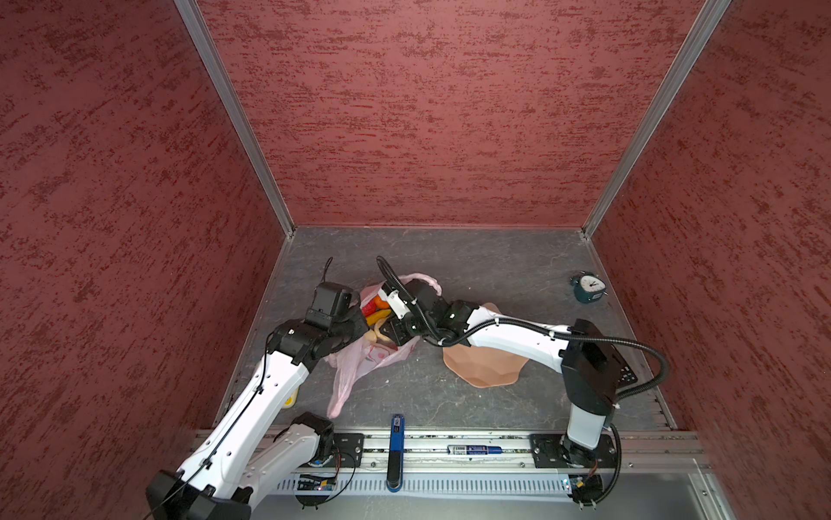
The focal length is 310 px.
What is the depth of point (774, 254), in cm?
60.9
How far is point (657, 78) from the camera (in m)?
0.85
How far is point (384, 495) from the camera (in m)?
0.70
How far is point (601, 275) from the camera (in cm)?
116.7
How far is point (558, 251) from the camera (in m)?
1.18
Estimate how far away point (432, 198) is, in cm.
115.4
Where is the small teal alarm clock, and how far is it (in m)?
(589, 287), 1.019 m
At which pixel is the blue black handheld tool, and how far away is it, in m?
(394, 482), 0.672 m
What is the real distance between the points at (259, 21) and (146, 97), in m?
0.32
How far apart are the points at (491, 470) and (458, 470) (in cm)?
8.3
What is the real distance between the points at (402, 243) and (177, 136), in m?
0.72
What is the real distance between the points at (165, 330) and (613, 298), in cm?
129.6
